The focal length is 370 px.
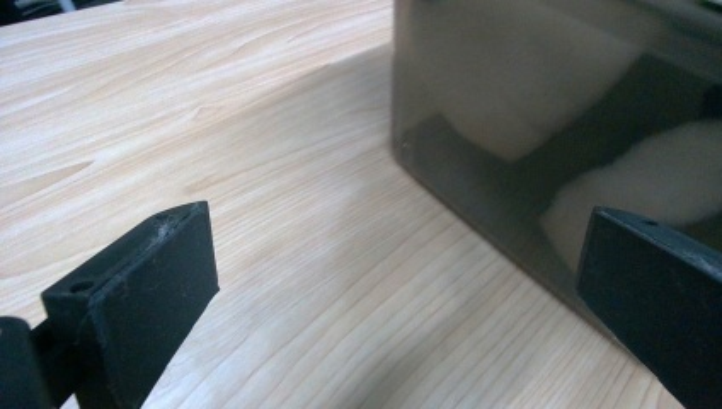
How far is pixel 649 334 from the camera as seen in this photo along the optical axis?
0.237ft

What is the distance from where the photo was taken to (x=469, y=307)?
17.3 cm

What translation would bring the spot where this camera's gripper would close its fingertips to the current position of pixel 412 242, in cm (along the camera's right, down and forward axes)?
(1.7, 1.2, 8.0)

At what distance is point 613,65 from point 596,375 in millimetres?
127

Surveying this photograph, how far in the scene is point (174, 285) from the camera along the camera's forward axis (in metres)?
0.073

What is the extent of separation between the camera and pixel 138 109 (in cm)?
24.5

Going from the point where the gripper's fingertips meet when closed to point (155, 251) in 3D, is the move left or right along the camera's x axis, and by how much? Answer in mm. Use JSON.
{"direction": "left", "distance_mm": 47}

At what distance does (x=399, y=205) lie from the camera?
0.683ft

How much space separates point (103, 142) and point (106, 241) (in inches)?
3.02

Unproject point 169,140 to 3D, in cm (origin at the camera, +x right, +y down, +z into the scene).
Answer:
(-11.9, -4.0, 22.9)

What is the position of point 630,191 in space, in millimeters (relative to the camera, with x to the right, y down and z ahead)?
(84, -4, 114)

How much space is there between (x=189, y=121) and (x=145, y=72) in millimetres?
72

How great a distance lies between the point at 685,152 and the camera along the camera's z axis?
11.2 cm

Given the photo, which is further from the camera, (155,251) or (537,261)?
(537,261)

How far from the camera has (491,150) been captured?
0.546ft

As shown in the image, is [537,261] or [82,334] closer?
[82,334]

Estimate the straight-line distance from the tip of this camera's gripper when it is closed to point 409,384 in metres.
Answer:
0.077

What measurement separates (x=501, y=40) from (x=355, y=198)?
10.8 centimetres

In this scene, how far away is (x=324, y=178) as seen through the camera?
0.714 ft

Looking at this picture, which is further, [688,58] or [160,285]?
[688,58]

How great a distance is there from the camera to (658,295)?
7.0 centimetres

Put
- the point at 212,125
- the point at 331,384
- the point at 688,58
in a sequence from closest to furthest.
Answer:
the point at 688,58 → the point at 331,384 → the point at 212,125

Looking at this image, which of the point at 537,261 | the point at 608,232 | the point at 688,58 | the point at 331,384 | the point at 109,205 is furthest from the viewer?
the point at 109,205

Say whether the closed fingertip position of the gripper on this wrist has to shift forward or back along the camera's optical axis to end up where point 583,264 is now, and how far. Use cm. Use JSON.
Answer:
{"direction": "back", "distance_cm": 2.5}

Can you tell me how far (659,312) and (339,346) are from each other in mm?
118

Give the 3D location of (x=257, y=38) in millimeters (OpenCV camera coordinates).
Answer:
(-87, -140, 310)

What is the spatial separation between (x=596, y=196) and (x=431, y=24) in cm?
9.5
